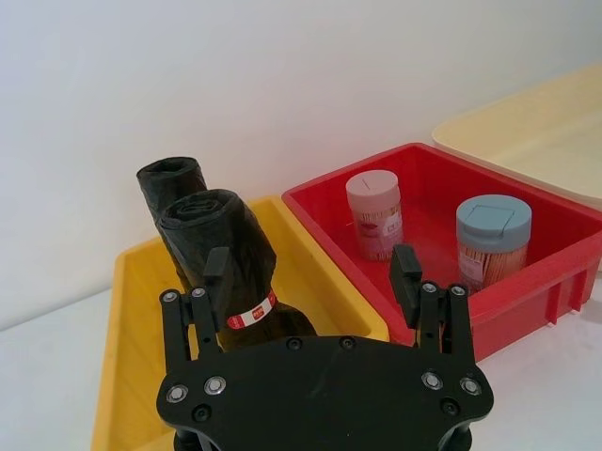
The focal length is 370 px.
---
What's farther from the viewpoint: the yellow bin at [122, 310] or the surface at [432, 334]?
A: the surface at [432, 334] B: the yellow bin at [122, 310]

B

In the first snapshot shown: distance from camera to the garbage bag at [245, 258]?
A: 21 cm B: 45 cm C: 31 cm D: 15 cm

A

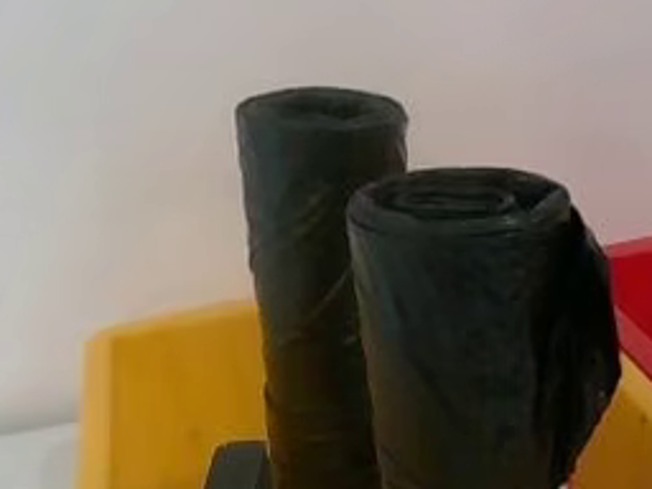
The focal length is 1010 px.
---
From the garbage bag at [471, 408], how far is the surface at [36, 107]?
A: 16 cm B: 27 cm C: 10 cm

B

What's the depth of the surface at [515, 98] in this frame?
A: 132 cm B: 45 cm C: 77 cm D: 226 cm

B

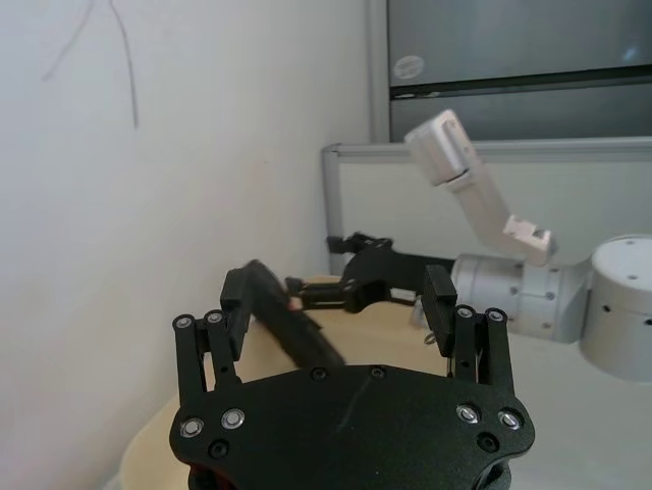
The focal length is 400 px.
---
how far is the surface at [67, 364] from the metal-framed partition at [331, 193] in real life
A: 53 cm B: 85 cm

A

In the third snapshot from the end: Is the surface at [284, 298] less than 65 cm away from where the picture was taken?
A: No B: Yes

B

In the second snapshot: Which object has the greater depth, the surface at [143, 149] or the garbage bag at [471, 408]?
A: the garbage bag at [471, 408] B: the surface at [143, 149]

B

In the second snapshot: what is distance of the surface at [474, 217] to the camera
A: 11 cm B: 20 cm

B

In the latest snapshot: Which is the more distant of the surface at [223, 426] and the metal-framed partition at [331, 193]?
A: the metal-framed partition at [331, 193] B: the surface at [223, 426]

A

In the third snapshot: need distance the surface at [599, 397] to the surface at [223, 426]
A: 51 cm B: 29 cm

A

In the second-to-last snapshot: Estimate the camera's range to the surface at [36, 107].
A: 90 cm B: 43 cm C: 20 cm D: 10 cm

B

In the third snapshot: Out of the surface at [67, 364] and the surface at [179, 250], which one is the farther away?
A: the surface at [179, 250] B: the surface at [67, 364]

A

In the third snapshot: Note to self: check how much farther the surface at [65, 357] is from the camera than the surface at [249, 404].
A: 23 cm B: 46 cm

A

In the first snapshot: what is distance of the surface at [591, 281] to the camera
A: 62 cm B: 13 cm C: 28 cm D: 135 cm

C

